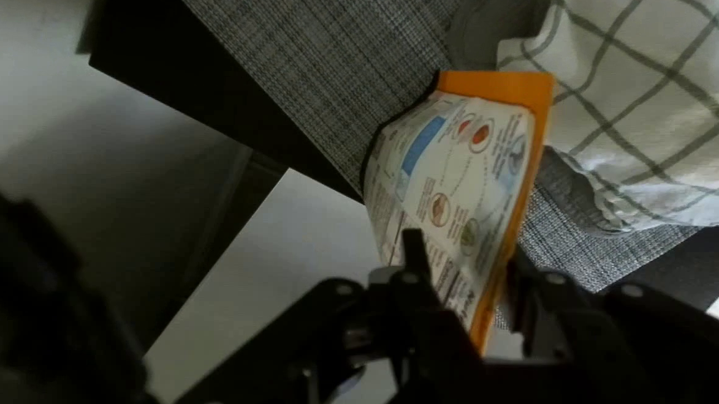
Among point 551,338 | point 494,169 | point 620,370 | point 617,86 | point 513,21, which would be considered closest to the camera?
point 620,370

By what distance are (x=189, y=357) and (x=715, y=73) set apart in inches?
15.36

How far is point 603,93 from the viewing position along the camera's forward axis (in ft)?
0.812

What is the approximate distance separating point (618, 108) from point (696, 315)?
0.168m

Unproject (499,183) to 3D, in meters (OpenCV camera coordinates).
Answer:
(0.051, -0.007, 0.161)

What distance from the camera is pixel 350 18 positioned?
297 millimetres

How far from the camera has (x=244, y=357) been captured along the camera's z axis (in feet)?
0.309

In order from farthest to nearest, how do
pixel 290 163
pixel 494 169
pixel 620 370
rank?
pixel 290 163, pixel 494 169, pixel 620 370

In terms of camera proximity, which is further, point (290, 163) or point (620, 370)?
point (290, 163)

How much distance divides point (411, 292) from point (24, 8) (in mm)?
284

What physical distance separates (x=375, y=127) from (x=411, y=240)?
0.178 m

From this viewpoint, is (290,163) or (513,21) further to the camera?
(290,163)

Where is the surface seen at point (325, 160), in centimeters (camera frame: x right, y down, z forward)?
(-2.5, -3.1, 33.2)

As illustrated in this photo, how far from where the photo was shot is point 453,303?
0.555ft

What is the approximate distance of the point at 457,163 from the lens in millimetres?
193

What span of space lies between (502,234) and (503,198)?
0.043 ft

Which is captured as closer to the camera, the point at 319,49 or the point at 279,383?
the point at 279,383

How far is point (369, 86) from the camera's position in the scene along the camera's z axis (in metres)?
0.311

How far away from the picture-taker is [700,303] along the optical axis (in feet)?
1.171

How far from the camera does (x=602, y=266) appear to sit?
1.141ft

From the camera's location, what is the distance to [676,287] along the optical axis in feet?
1.156

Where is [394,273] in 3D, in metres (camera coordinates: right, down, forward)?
(0.010, 0.021, 0.130)

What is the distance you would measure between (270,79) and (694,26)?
244 mm
